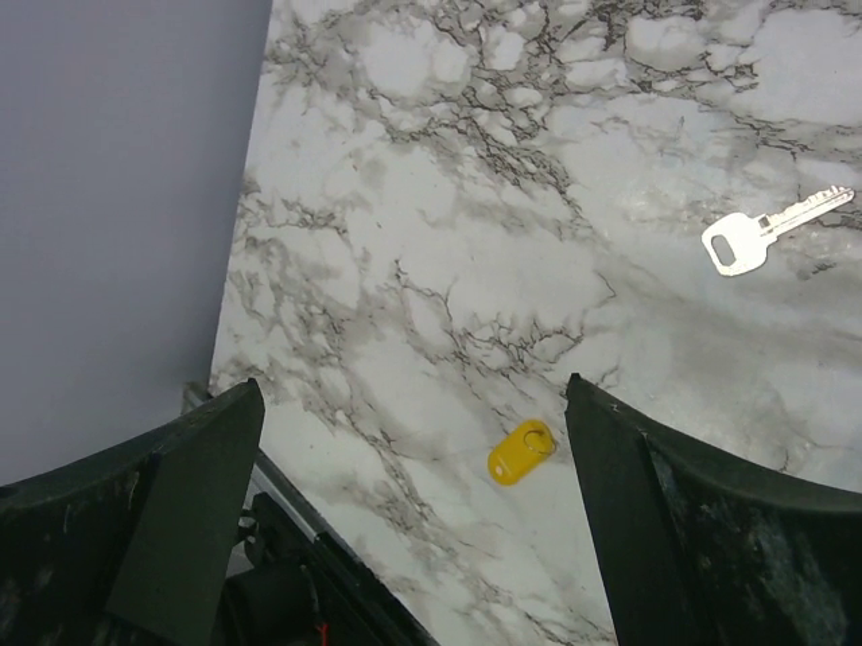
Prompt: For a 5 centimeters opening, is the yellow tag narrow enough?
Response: yes

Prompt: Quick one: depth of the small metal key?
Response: The camera is 21.7 centimeters from the small metal key.

